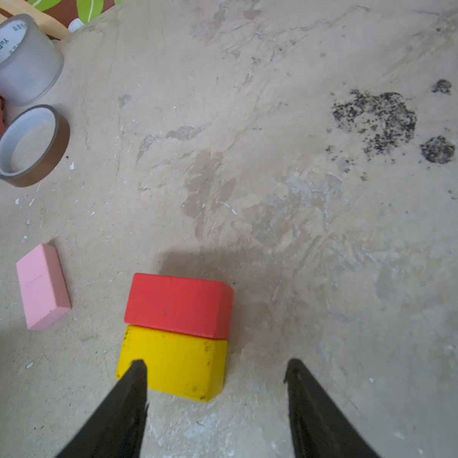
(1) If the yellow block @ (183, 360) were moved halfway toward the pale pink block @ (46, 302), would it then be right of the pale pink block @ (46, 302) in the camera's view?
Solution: yes
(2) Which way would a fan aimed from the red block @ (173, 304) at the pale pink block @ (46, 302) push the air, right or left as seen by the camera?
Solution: left
